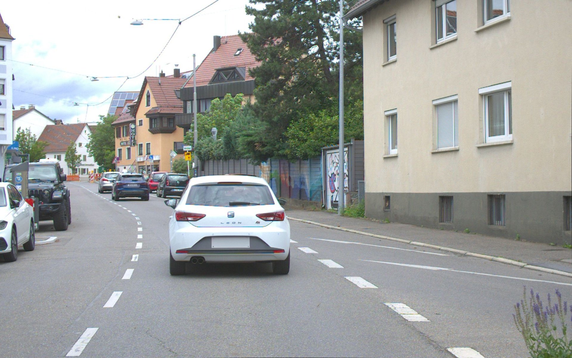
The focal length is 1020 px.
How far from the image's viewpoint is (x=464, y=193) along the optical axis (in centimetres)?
2641

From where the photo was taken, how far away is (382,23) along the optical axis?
32.9 meters

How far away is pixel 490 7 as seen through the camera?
2503cm

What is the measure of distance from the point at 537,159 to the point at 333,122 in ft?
56.6

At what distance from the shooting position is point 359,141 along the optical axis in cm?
3862

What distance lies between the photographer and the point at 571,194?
69.2 ft

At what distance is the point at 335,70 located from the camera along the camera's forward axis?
42522 mm

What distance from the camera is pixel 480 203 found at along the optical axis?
1000 inches

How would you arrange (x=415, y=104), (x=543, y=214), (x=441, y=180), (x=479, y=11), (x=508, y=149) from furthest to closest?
(x=415, y=104)
(x=441, y=180)
(x=479, y=11)
(x=508, y=149)
(x=543, y=214)

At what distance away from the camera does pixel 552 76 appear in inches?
861

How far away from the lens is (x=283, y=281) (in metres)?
14.1

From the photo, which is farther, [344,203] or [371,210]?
[344,203]

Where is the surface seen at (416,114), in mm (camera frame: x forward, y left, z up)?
(29837, -3861, 1767)

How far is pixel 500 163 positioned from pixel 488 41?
3.01 meters

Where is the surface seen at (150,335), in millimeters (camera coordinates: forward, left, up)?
(9405, 1236, -1461)

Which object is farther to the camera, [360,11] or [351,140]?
[360,11]

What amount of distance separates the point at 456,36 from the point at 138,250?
11.5 m

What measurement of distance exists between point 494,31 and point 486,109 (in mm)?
1900

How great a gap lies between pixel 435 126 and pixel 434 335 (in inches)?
758

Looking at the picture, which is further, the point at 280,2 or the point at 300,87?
the point at 300,87

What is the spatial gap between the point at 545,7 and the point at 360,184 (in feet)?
48.2

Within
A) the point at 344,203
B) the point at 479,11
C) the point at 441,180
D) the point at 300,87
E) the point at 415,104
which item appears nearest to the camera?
the point at 479,11

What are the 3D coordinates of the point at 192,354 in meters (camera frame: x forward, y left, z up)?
(8.54, 0.76, -1.48)
